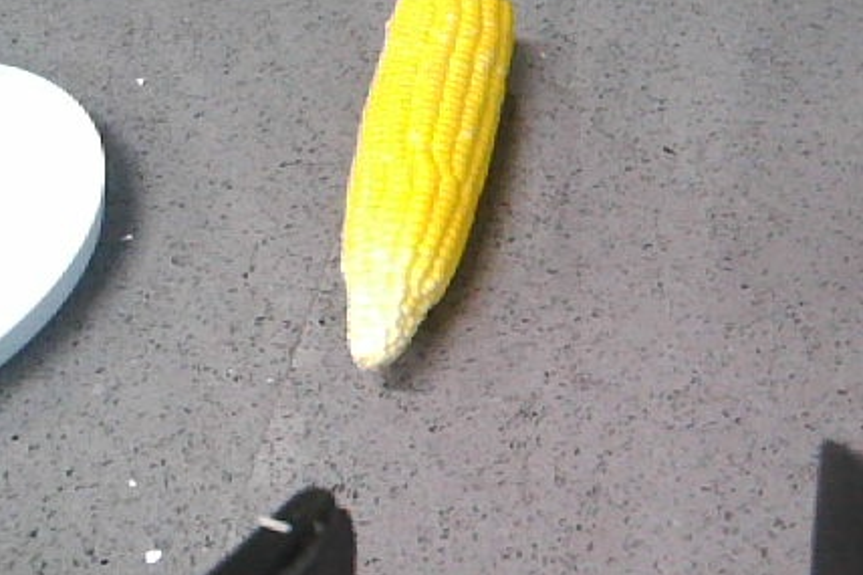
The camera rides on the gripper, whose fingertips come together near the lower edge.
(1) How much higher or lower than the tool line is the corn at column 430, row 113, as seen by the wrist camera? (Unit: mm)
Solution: up 2 mm
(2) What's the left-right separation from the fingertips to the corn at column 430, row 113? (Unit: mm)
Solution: left 55 mm
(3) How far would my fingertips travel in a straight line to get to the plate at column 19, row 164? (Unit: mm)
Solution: around 363 mm
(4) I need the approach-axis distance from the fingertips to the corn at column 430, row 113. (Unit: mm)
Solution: around 255 mm
